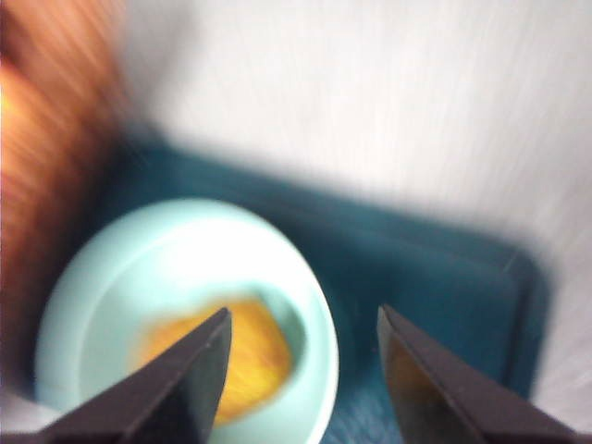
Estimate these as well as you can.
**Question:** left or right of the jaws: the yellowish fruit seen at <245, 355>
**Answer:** Compared with the jaws, the yellowish fruit seen at <245, 355> is off to the left.

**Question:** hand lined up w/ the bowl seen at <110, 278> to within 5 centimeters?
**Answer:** No.

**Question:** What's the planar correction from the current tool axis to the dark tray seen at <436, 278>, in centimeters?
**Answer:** The alignment correction needed for the dark tray seen at <436, 278> in the gripper's frame is 7.3 centimeters right and 4.2 centimeters down.

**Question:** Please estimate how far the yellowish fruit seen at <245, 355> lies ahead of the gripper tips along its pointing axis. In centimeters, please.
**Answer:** Looking down the gripper's axis, the fingertips are behind the yellowish fruit seen at <245, 355> by 5.3 centimeters.

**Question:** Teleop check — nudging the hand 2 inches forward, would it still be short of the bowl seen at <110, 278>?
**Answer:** Yes.

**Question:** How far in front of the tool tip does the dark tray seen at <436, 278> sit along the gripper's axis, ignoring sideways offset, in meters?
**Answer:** Counting only the direction the gripper points, the dark tray seen at <436, 278> is ahead of the jaw tips by 0.101 meters.

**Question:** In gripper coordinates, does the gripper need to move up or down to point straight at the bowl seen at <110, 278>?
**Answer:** In the gripper's frame, pointing straight at the bowl seen at <110, 278> requires the gripper to move down.

